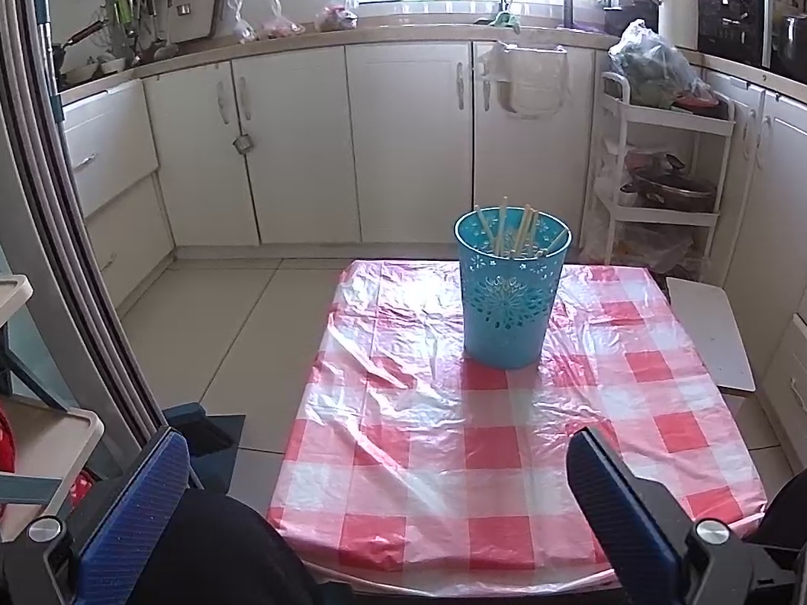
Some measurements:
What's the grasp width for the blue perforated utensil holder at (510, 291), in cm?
Just about 11.0 cm.
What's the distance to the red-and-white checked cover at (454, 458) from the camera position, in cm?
About 43.9 cm from the camera.
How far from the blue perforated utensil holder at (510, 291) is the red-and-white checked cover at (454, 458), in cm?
Straight line: 18.0 cm.
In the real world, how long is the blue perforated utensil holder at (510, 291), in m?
I make the blue perforated utensil holder at (510, 291) about 0.197 m.
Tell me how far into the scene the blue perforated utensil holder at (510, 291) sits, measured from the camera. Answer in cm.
I'd say 47.6 cm.
